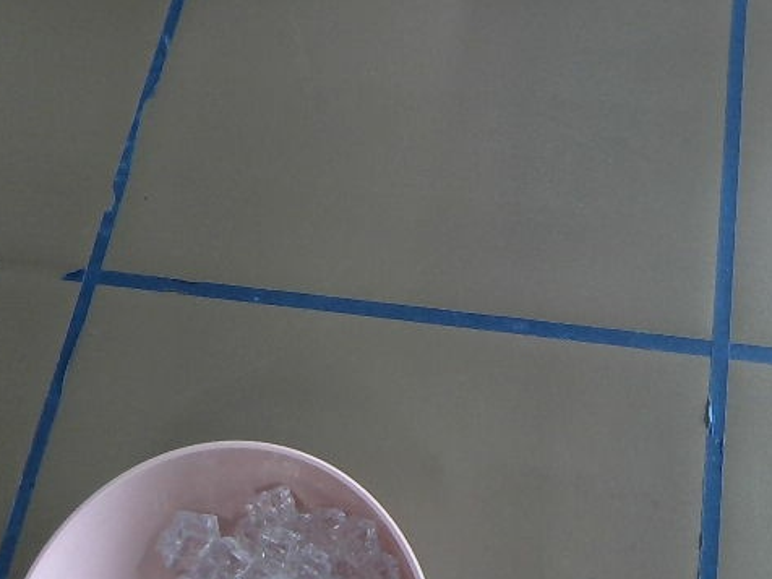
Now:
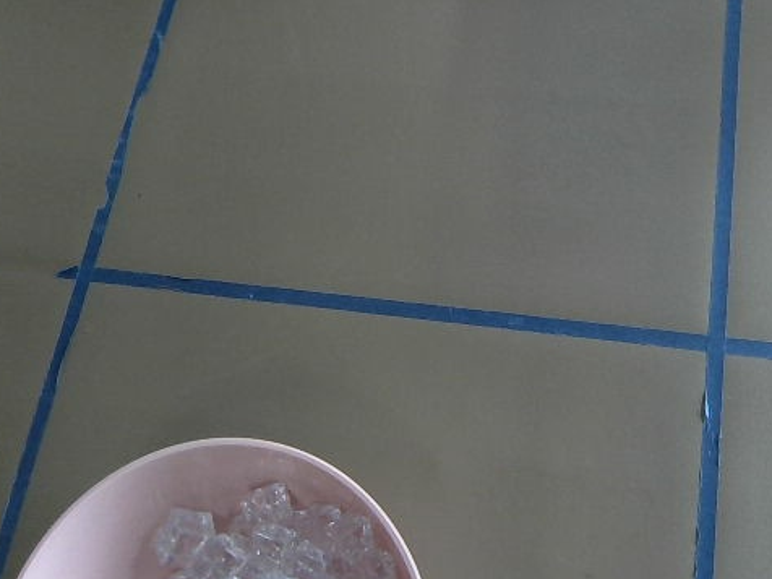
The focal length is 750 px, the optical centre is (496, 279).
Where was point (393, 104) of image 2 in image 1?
[398, 108]
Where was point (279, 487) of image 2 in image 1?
[284, 490]
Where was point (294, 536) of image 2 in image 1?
[299, 539]
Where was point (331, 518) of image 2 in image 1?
[336, 521]
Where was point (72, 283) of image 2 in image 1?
[78, 285]
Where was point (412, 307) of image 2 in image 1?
[417, 311]
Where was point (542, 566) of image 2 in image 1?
[546, 570]
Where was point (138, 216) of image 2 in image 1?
[144, 219]
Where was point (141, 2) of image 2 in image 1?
[148, 6]
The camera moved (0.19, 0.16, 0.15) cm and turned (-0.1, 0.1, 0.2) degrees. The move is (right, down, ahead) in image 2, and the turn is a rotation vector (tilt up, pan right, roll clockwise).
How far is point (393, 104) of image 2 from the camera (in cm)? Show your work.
Same point in image 1: (398, 108)
Lens distortion: small
Without the rotation = (398, 108) rotated by (0.1, -0.1, -0.2) degrees = (396, 107)
Parallax in x = 396 - 393 = 3 px, too small to triangulate
Estimated depth ~ 51.1 cm
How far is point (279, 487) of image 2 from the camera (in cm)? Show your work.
Same point in image 1: (284, 490)
Lens distortion: small
Without the rotation = (284, 490) rotated by (0.1, -0.1, -0.2) degrees = (283, 489)
Parallax in x = 283 - 279 = 4 px, too small to triangulate
Estimated depth ~ 40.0 cm
